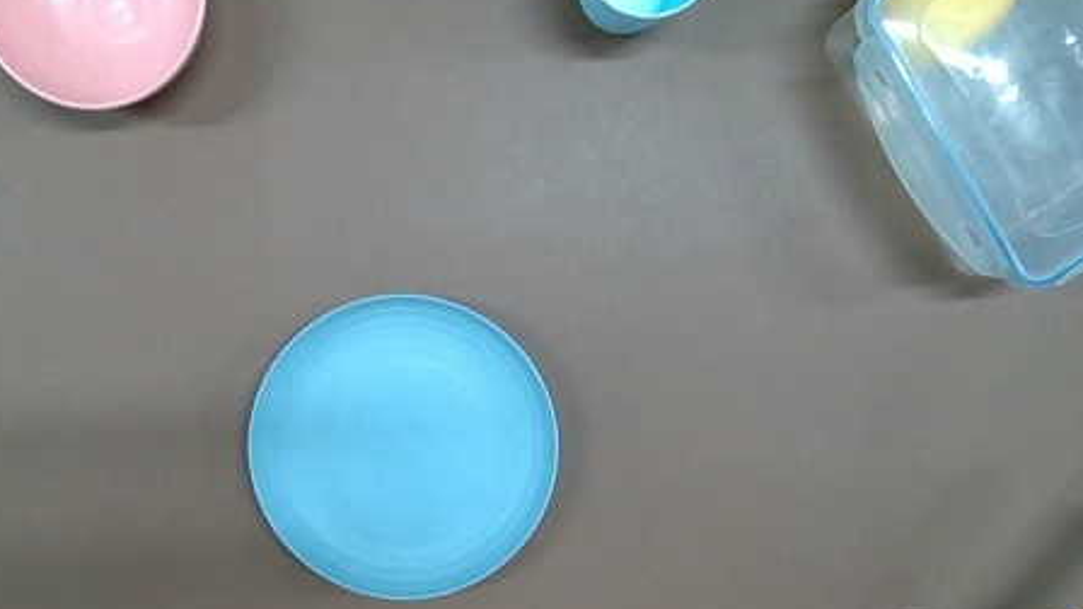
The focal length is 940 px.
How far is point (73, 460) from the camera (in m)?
0.623
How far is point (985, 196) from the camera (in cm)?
55.8
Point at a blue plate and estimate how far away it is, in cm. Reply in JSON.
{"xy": [402, 428], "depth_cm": 62.1}
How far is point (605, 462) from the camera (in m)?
0.629
